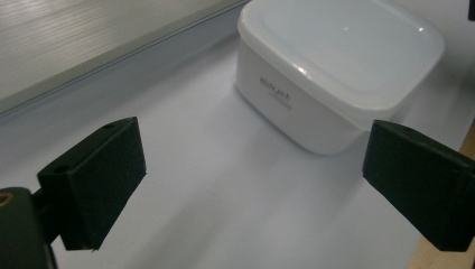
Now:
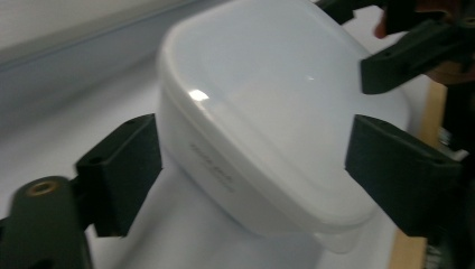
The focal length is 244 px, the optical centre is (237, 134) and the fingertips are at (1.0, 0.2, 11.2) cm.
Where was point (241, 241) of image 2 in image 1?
[302, 162]
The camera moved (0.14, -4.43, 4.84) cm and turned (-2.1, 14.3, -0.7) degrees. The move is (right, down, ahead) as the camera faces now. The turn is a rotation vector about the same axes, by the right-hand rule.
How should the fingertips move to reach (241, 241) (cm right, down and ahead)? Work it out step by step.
Match in image 1: (302, 162)
Lens distortion: small
With the camera's turn undone = (302, 162) rotated by (2.1, -14.3, 0.7) degrees = (239, 153)
Shift in y = 153 - 241 = -88 px
Pixels from centre = 153 - 134 = 19 px
Depth = (focal length · move down - pixels from centre · move ahead) / shift = (244 · (-4.43) - 19 · 4.84) / (-88) = (-1080.92 - 91.96) / (-88) = -1172.88 / (-88) = 13.3 cm
Right of the camera = (x - centre x) · depth / focal length = (241 - 237) · 13.3 / 244 = 0.2 cm
Down from the camera = (y - centre y) · depth / focal length = (241 - 134) · 13.3 / 244 = 5.8 cm
From the fingertips = (right, down, depth) - fingertips = (0.2, 5.8, 13.3) - (1.0, 0.2, 11.2) = (-0.8, 5.6, 2.1) cm
Would the fingertips close on that exact spot? no
